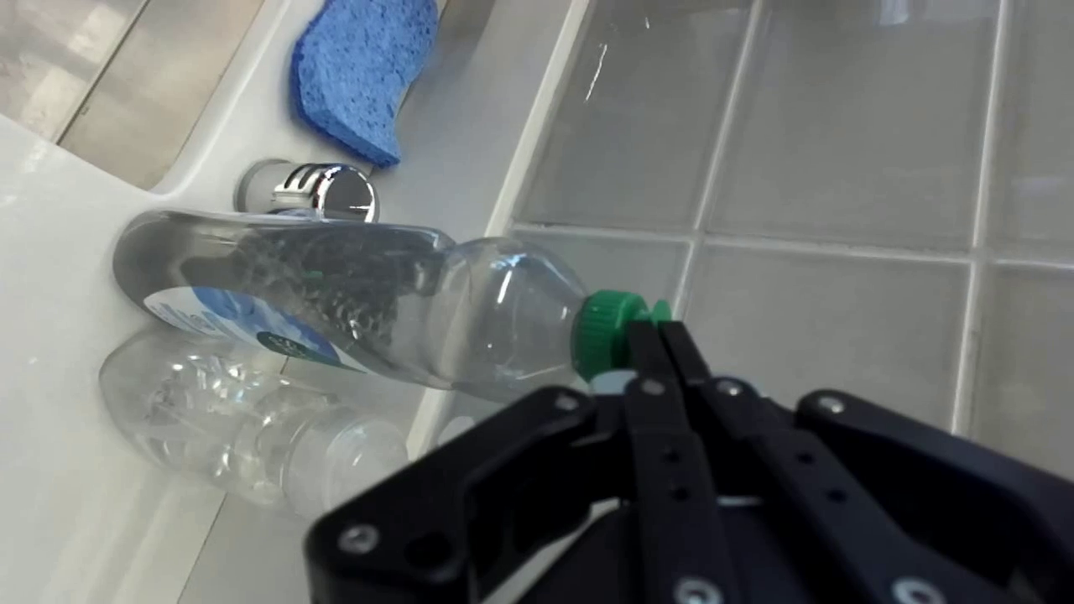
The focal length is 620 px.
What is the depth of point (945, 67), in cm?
25.4
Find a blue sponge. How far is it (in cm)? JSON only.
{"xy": [360, 75], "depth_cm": 33.3}
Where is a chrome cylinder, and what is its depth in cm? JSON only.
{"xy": [347, 194], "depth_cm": 29.4}
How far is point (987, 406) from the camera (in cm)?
20.1
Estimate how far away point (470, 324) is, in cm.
18.7
